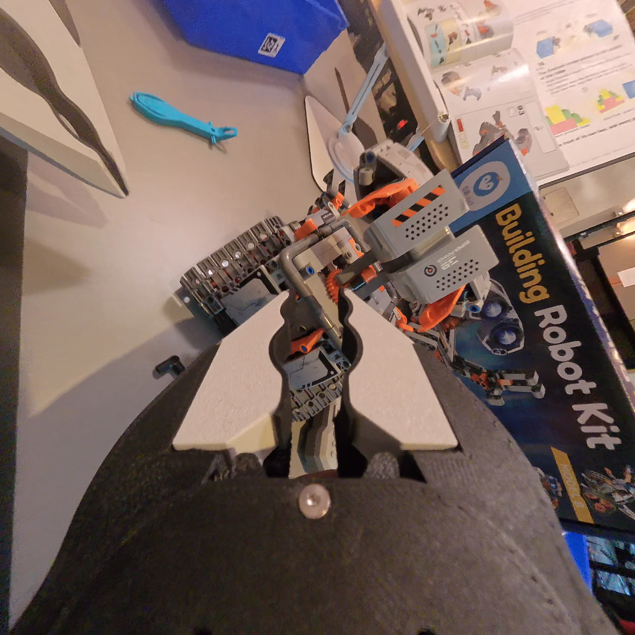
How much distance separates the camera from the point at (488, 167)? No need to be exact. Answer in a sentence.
In camera coordinates, the point at (488, 167) has a depth of 26 centimetres.
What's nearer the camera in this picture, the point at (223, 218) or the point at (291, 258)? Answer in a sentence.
Comparing how far the point at (223, 218) and the point at (291, 258) are from the camera, the nearer is the point at (291, 258).
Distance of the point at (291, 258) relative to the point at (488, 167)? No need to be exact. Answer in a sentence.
The point at (291, 258) lies at a distance from the point at (488, 167) of about 23 centimetres.
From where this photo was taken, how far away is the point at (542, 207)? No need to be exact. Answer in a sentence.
The point at (542, 207) is at a depth of 22 centimetres.
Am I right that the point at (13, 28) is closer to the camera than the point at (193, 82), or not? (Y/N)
Y
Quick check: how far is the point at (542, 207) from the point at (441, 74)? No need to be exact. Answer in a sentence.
The point at (542, 207) and the point at (441, 74) sit about 25 centimetres from each other.
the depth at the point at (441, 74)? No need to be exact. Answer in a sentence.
From where the picture was taken, the point at (441, 74) is about 34 centimetres away.
